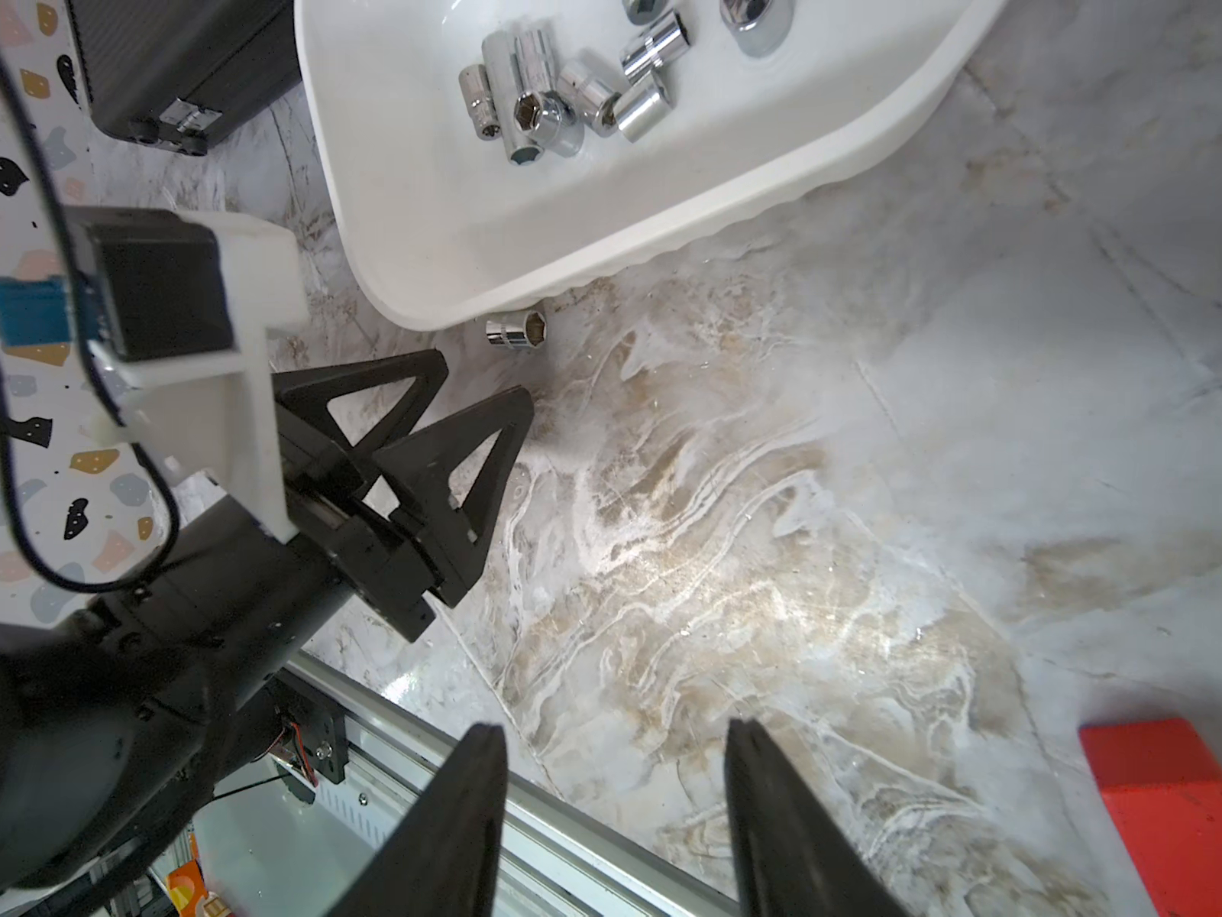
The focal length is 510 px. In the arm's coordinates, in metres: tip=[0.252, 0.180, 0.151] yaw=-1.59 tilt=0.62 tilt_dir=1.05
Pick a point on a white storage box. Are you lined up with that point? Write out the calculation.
White storage box: pixel (451, 239)
Where the gripper would land if it went straight down: (800, 536)
Error right in the image ≈ -0.182 m
Error up in the image ≈ 0.123 m
Image right, in the arm's axes = (cos(yaw), sin(yaw)) = (cos(-1.59), sin(-1.59)) = (-0.019, -1.000)
Image up, in the arm's axes = (-sin(yaw), cos(yaw)) = (1.000, -0.019)
Move = error right × image right + error up × image up = -0.182 × (-0.019, -1.000) + 0.123 × (1.000, -0.019) = (0.126, 0.180) m
New position = tip + move = (0.252, 0.180) + (0.126, 0.180) = (0.378, 0.360) m
Distance to move = √(0.126² + 0.180²) = 0.220 m
Lined up (within 0.02 m)? 0.220 ≥ 0.02, so no
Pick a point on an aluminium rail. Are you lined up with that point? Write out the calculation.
Aluminium rail: pixel (402, 730)
Where the gripper would land if it went straight down: (800, 536)
Error right in the image ≈ -0.275 m
Error up in the image ≈ -0.191 m
Image right, in the arm's axes = (cos(yaw), sin(yaw)) = (cos(-1.59), sin(-1.59)) = (-0.019, -1.000)
Image up, in the arm's axes = (-sin(yaw), cos(yaw)) = (1.000, -0.019)
Move = error right × image right + error up × image up = -0.275 × (-0.019, -1.000) + (-0.191) × (1.000, -0.019) = (-0.186, 0.279) m
New position = tip + move = (0.252, 0.180) + (-0.186, 0.279) = (0.066, 0.459) m
Distance to move = √((-0.186)² + 0.279²) = 0.335 m
Lined up (within 0.02 m)? 0.335 ≥ 0.02, so no
